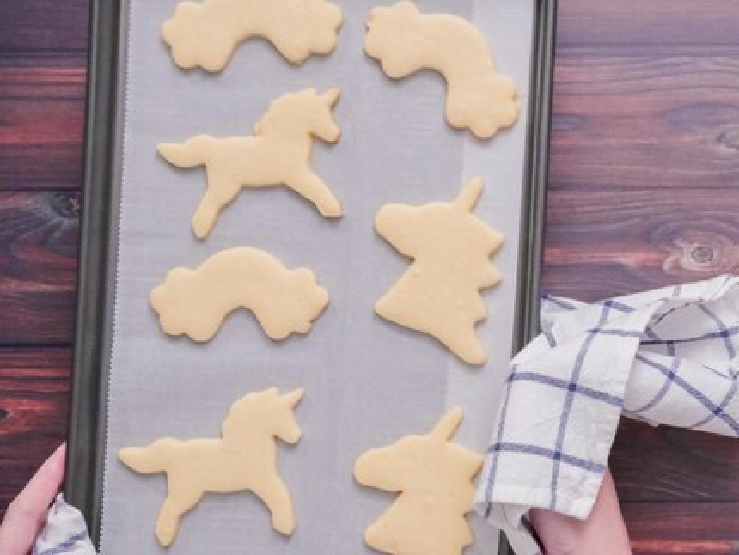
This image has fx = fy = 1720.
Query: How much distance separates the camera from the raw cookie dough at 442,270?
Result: 110.4cm
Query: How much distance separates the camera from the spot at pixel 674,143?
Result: 115.5cm
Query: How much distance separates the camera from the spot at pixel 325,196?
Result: 110.2cm
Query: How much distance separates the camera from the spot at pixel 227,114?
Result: 110.7cm
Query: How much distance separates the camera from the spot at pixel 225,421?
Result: 109.5cm
